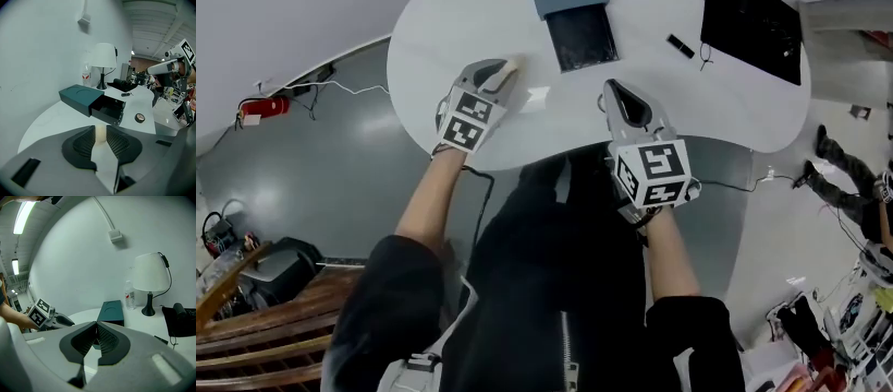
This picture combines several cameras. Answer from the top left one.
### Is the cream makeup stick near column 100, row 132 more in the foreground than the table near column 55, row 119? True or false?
true

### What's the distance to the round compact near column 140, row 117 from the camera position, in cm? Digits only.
23

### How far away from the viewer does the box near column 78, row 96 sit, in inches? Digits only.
11

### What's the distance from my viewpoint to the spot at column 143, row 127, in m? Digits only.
0.20

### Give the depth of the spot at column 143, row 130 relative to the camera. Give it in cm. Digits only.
18

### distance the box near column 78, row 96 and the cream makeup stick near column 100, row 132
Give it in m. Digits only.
0.22

